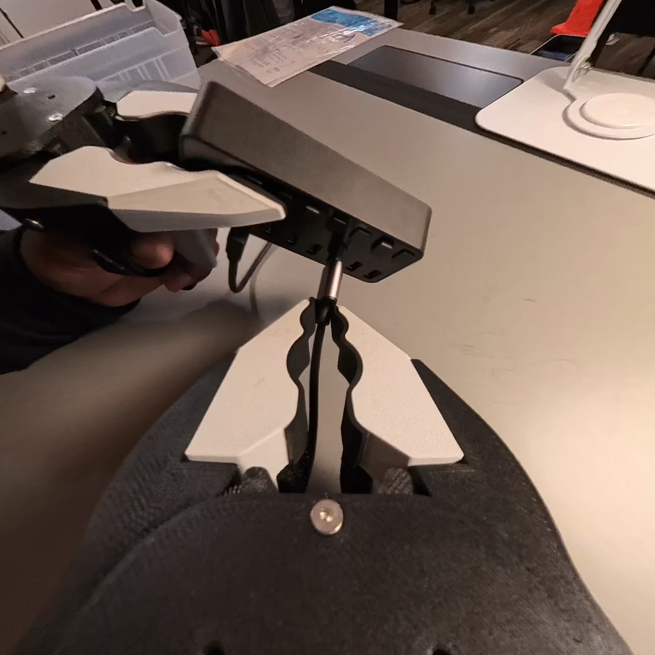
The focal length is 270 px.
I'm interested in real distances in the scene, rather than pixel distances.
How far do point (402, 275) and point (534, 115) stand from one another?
263mm

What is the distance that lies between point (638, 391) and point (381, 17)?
28.56 inches

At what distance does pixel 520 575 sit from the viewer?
44mm

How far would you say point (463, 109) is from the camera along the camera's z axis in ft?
1.105

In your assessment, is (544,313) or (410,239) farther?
(544,313)

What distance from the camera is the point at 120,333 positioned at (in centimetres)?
24.3

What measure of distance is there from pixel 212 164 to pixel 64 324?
0.729 ft

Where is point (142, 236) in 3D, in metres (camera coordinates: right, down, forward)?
(-0.086, -0.042, 0.127)

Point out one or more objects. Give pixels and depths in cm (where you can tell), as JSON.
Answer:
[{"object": "clear plastic bin", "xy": [88, 60]}, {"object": "dark strip", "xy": [425, 77], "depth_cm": 38.9}, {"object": "black cable", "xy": [314, 372]}, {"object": "silver plug", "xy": [331, 284], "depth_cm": 13.3}, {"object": "paper sheet", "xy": [301, 46], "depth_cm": 50.7}, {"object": "hub", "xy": [301, 170], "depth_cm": 10.5}]

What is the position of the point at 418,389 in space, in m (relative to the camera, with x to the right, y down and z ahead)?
(0.028, 0.019, 0.084)

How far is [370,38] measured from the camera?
0.485 m

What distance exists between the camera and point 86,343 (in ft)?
0.799

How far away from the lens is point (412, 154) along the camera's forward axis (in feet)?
1.011

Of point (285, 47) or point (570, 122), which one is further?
point (285, 47)

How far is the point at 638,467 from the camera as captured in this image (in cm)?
14.7

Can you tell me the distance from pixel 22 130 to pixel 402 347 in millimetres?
228

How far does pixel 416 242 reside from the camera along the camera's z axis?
124 millimetres

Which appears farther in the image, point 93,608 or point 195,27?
point 195,27
